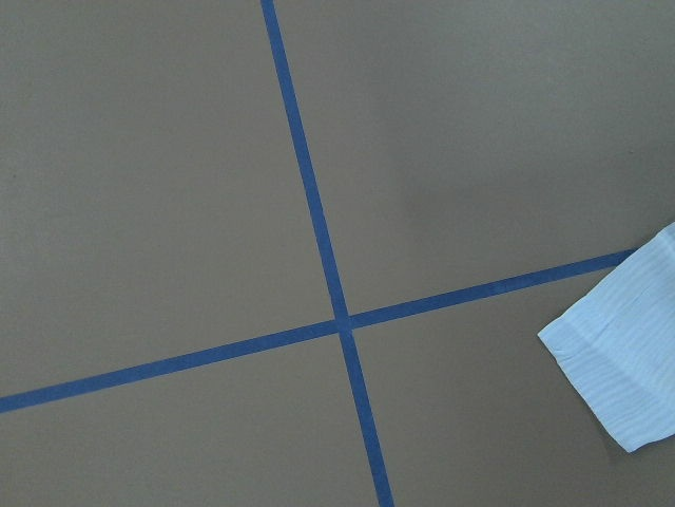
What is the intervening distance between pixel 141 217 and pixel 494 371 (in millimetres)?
279

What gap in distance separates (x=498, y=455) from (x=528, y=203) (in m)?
0.187

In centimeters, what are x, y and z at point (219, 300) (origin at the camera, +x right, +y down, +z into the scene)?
(-8.4, 3.2, 35.1)

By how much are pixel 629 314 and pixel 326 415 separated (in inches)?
9.33

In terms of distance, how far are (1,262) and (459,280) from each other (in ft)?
1.080

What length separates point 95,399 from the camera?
13.13 inches

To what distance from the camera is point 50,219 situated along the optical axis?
35.4 centimetres

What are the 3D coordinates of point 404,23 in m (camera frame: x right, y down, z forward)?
(0.054, -0.190, 0.401)

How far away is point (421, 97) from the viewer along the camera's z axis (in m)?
0.390

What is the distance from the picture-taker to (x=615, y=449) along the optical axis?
1.144 ft

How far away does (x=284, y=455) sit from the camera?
0.334 metres

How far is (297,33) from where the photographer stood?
0.394 m

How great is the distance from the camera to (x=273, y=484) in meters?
0.331

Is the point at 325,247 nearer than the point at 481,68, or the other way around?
the point at 325,247

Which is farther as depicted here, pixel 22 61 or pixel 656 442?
pixel 22 61

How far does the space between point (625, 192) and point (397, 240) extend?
0.187m

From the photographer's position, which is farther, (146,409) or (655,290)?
(655,290)

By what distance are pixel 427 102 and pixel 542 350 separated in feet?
0.682

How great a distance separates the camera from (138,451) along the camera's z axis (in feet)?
1.080

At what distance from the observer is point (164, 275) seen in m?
0.352

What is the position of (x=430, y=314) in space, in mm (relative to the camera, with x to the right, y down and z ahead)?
(68, 42, 359)
